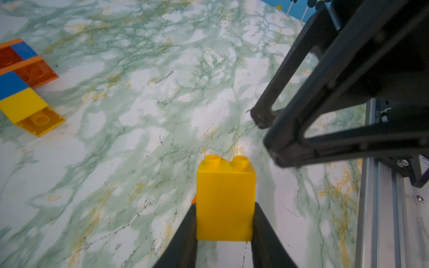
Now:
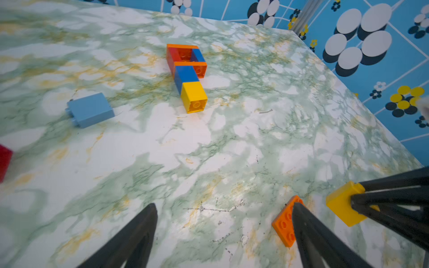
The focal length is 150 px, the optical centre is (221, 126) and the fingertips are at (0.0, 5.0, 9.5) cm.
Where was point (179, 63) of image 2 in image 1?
out of view
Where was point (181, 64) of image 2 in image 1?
out of view
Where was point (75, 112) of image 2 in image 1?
out of view
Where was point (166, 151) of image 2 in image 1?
[11, 204]
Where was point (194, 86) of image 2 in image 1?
[18, 99]
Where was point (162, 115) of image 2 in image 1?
out of view
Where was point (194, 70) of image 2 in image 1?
[17, 76]
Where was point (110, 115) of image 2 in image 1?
out of view
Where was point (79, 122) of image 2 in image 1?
out of view
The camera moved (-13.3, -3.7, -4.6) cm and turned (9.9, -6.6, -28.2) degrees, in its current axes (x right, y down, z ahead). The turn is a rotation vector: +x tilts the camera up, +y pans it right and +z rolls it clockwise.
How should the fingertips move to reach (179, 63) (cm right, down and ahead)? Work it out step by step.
Match in image 1: out of view, so can't triangulate
Estimated depth ≈ 27.7 cm
Right of the camera ≈ -7.8 cm
Down from the camera ≈ -10.9 cm
Offset = (right, down, depth) - fingertips = (-7.8, -10.9, 27.7) - (0.0, 5.0, 9.5) = (-7.8, -15.9, 18.2) cm
If I closed now, would that point be between the fingertips? no
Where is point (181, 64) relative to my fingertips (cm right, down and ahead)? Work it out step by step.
Match in image 1: out of view, so can't triangulate
Estimated depth ≈ 27.7 cm
Right of the camera ≈ -7.3 cm
Down from the camera ≈ -10.6 cm
Offset = (right, down, depth) - fingertips = (-7.3, -10.6, 27.7) - (0.0, 5.0, 9.5) = (-7.3, -15.6, 18.2) cm
If I closed now, would that point be between the fingertips? no
